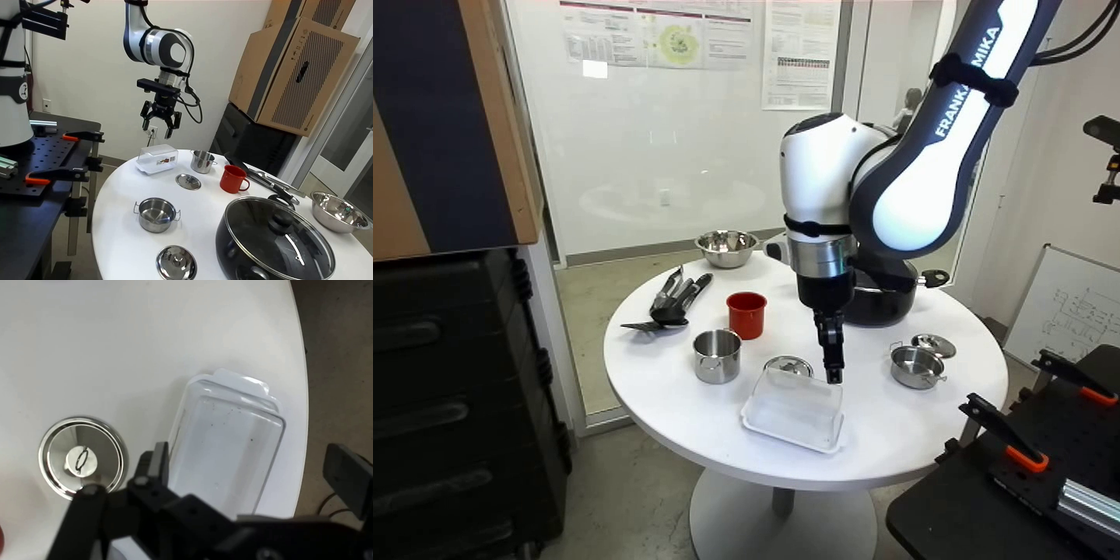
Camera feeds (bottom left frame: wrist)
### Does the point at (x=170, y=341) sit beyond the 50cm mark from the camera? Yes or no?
no

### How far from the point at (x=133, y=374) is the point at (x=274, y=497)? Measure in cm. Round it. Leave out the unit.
21

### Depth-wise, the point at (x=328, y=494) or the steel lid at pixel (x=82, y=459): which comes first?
steel lid at pixel (x=82, y=459)

